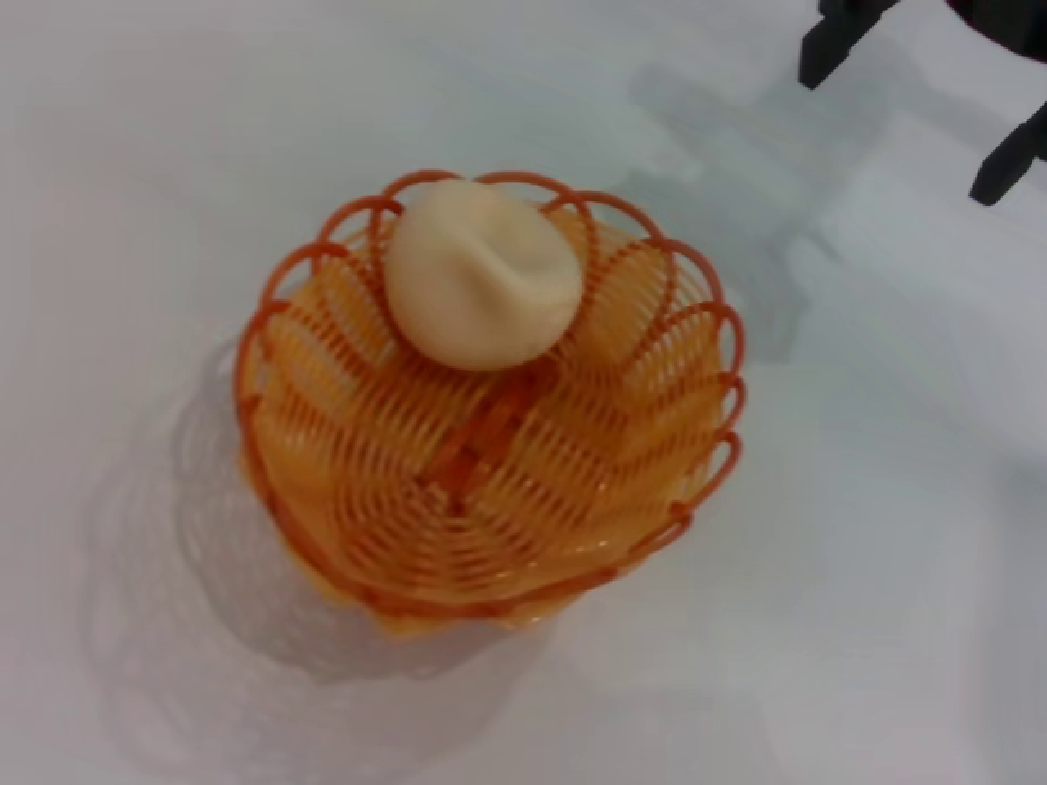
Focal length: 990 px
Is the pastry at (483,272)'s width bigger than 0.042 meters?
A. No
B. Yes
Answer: B
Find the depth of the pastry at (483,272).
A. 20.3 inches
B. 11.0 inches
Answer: B
